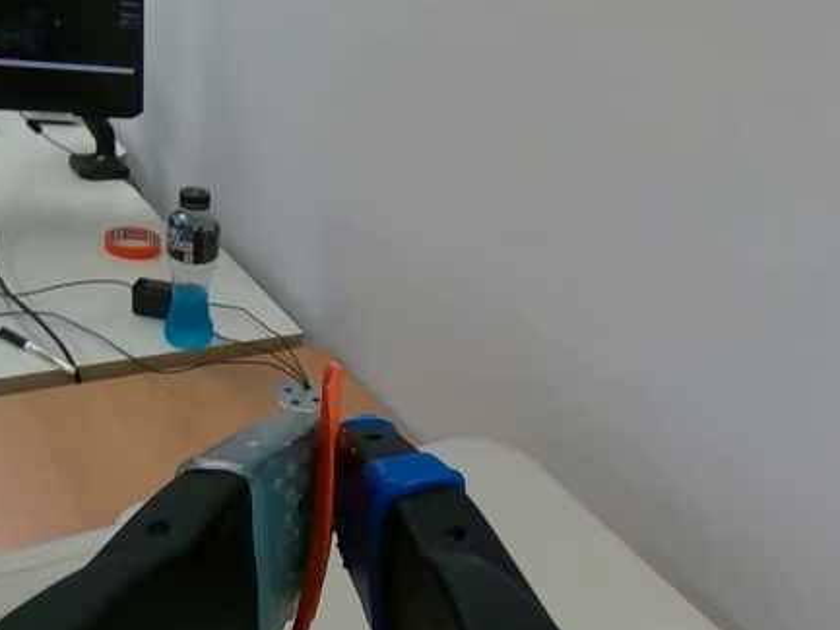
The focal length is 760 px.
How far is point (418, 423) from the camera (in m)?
1.031
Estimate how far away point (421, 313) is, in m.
0.971
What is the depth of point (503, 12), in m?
0.763
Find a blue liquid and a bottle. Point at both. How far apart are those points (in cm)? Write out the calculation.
Blue liquid: pixel (187, 326), depth ≈ 108.2 cm
Bottle: pixel (191, 227), depth ≈ 98.5 cm
Gap in the image plane ≈ 12.0 cm
Depth gap = 108.2 - 98.5 = 9.7 cm
Distance = √(gap in the image plane² + depth gap²) = √(12.0² + 9.7²) = 15.4 cm
